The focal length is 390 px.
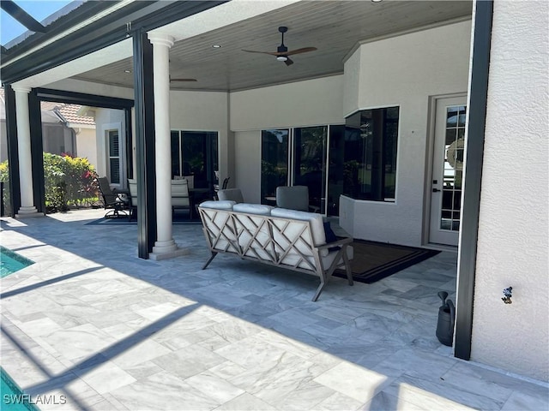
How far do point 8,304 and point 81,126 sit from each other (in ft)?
43.9

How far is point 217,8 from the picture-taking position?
14.6 feet

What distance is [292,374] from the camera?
2529 mm

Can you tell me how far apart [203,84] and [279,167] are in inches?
117

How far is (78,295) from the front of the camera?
4.02 m

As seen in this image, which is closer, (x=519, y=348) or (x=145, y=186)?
(x=519, y=348)

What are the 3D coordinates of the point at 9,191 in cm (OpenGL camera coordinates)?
(-650, 35, -963)

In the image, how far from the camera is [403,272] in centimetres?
500

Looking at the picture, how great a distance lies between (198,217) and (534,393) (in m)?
8.12

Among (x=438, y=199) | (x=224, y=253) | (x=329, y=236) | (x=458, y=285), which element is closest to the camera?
(x=458, y=285)

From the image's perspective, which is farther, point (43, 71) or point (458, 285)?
point (43, 71)

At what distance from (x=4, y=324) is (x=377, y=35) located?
20.3 ft

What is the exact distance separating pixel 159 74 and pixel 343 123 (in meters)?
4.72

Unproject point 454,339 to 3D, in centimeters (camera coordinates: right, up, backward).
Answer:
(128, -95, -280)

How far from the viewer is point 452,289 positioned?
434cm

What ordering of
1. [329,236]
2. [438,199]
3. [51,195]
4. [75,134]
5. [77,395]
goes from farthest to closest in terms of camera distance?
1. [75,134]
2. [51,195]
3. [438,199]
4. [329,236]
5. [77,395]

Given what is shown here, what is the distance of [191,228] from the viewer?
8352mm

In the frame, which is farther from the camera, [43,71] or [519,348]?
[43,71]

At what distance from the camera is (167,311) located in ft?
11.8

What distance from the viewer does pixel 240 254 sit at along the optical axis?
469 centimetres

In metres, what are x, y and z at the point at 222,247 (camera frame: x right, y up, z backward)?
(-0.65, -0.52, -4.91)

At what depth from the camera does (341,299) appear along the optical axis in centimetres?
398

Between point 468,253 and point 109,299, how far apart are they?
328 cm
